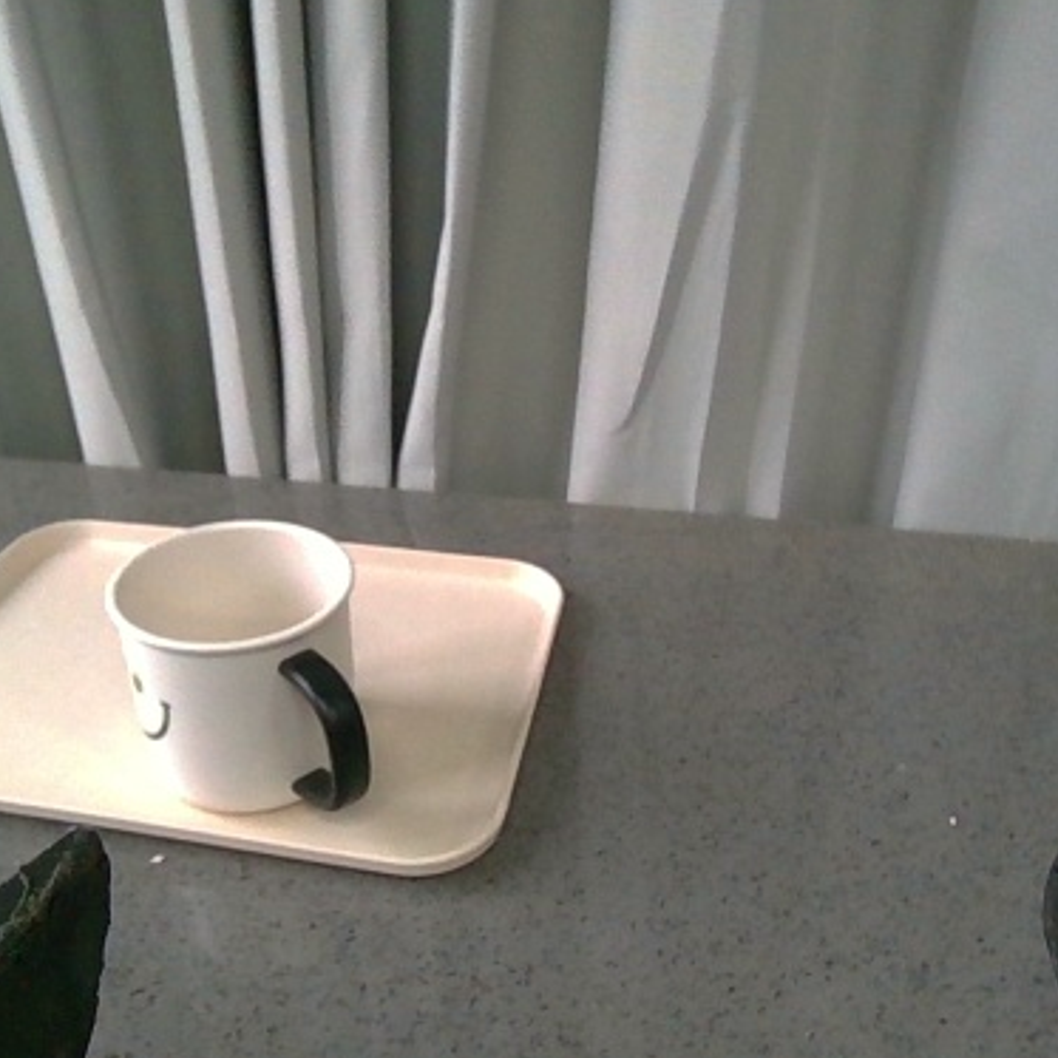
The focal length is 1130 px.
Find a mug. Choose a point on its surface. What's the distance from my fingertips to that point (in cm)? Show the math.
Where the fingertips would meet: pixel (574, 868), depth ≈ 10.0 cm
Mug: pixel (236, 665), depth ≈ 40.2 cm
Ahead = object depth - fingertip depth = 40.2 - 10.0 = 30.2 cm
Right of the fingertips ≈ -9.6 cm
Down from the fingertips ≈ -0.5 cm
Straight-line distance = sqrt(ahead^2 + right^2 + down^2) = sqrt(30.2^2 + (-9.6)^2 + (-0.5)^2) = 31.7 cm
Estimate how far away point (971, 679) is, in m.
0.53
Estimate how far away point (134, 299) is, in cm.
68.7
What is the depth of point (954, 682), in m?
0.53
